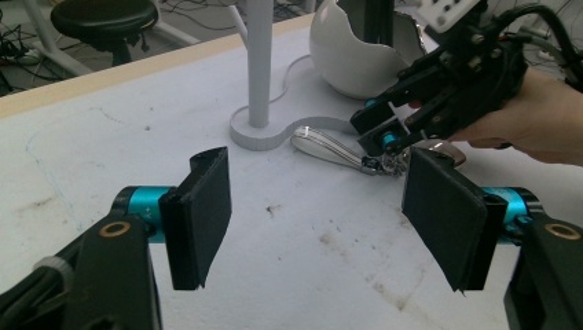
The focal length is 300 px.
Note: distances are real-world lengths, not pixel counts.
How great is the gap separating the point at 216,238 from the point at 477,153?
34.5cm

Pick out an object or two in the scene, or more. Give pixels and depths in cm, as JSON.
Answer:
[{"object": "strap", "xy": [323, 145], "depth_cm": 29.0}]

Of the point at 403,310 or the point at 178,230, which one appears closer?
the point at 178,230

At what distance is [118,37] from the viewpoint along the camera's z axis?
95.0 centimetres

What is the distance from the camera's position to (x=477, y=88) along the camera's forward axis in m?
0.226

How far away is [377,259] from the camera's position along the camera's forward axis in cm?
23.0

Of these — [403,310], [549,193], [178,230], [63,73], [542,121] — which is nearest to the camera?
[178,230]

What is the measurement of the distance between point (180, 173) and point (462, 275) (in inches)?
9.35

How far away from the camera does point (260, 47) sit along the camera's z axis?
0.810 feet

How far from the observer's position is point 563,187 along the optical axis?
0.317m

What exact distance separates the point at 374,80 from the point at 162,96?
0.775 feet

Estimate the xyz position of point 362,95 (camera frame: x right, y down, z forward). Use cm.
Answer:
(7.9, -7.8, 33.6)

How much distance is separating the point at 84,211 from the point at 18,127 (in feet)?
0.443

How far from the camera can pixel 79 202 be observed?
0.234 meters

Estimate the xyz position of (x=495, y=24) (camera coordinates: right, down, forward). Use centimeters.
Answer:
(14.4, -9.9, 20.8)

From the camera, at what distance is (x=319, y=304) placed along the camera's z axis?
202 mm

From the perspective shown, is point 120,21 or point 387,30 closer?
point 387,30

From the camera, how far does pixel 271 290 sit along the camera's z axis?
0.669ft
